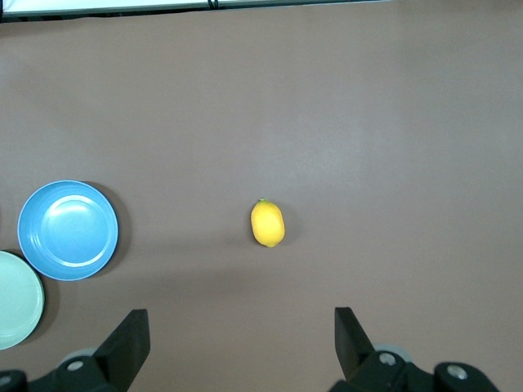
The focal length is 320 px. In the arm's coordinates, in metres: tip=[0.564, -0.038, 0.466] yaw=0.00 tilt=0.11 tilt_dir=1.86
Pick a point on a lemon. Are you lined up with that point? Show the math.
Lemon: at (265, 216)
Where the gripper would land: (263, 229)
Offset right in the image ~ 0.005 m
Offset up in the image ~ 0.024 m
Image right, in the arm's axes = (cos(yaw), sin(yaw)) = (cos(0.00), sin(0.00)) = (1.000, 0.000)
Image up, in the arm's axes = (-sin(yaw), cos(yaw)) = (0.000, 1.000)
Move = offset right * image right + offset up * image up = 0.005 * (1.000, 0.000) + 0.024 * (0.000, 1.000) = (0.005, 0.024) m
Goal = tip + move = (0.564, -0.038) + (0.005, 0.024) = (0.569, -0.014) m
Length of the move = sqrt(0.005**2 + 0.024**2) = 0.025 m
Lined up (within 0.02 m)? 0.025 >= 0.02, so no
